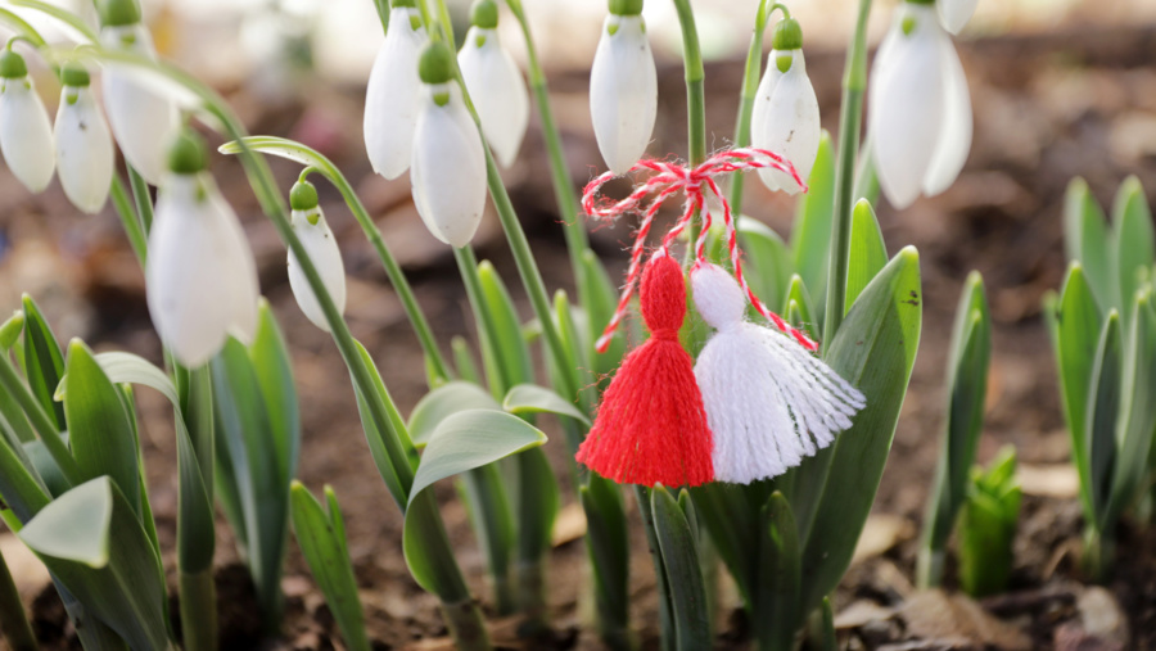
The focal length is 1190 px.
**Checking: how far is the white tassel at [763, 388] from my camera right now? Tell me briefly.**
It's about 192 millimeters away.

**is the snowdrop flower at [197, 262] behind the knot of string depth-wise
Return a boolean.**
false

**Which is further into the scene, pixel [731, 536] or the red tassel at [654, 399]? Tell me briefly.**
Farther: pixel [731, 536]

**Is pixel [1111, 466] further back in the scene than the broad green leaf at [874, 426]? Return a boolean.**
true

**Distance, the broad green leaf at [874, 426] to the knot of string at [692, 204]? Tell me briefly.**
Looks like 52 millimeters.

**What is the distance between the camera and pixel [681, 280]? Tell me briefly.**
It's about 194 millimeters away.

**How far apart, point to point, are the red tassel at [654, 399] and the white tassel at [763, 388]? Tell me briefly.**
It comes to 18 millimeters.

